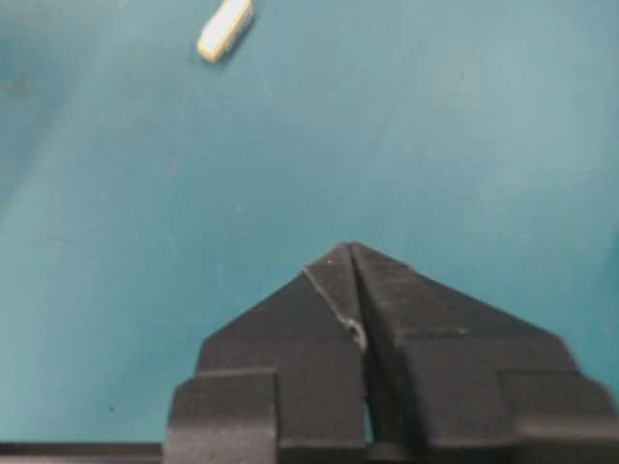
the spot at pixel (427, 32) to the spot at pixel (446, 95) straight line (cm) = 2.5
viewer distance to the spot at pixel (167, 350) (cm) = 20.2
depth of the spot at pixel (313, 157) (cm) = 22.2
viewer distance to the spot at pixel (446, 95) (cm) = 23.6
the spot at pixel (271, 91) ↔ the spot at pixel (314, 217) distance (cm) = 4.8
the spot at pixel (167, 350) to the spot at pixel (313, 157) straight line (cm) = 8.3
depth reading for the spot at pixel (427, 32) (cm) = 23.8
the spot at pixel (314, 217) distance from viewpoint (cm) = 21.9
